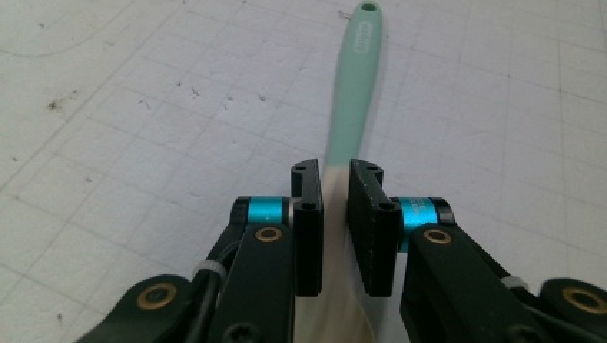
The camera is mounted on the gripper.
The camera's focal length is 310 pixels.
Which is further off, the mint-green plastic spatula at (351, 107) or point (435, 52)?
point (435, 52)

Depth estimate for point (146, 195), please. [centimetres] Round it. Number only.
11

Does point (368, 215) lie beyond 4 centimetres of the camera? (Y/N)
Y

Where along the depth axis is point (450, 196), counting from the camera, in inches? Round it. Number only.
5

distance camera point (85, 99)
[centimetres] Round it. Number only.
13

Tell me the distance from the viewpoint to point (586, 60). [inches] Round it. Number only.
6

